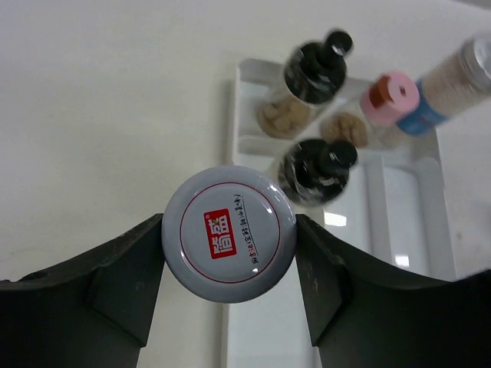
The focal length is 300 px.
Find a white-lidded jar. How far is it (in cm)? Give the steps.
Position in the image: (229, 221)
Opposite edges: (229, 165), (229, 302)
Size in the image = 302 - 165 = 137 px
Actual size: about 5.9 cm
Distance = focal length * actual size / size in the image = 300 * 5.9 / 137 = 12.9 cm
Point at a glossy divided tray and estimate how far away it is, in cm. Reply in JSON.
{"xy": [389, 214], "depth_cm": 34.3}
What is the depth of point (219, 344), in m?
0.299
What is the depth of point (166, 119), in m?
0.351
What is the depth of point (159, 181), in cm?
33.0
